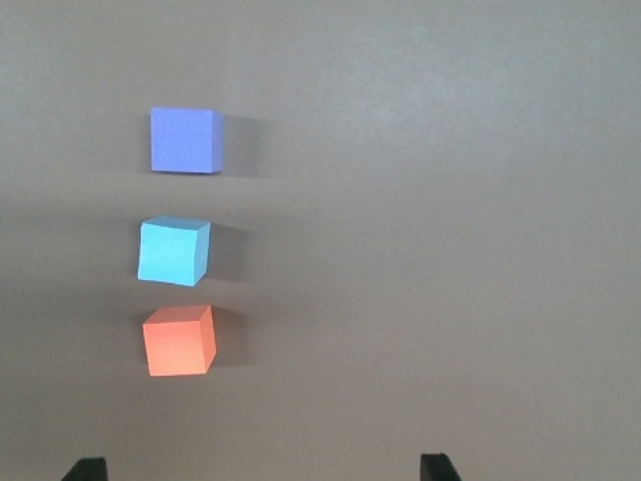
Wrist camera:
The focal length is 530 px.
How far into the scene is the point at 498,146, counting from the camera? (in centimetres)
57.1 centimeters

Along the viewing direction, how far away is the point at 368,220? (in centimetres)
58.5 centimeters

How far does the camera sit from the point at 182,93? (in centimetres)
56.1 centimeters

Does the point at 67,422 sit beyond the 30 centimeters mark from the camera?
yes

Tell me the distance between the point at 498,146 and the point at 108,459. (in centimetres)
59.2 centimeters

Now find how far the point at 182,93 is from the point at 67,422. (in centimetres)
42.1 centimeters

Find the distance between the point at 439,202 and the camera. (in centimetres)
58.1 centimeters

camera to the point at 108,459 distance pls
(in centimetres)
63.8 centimeters

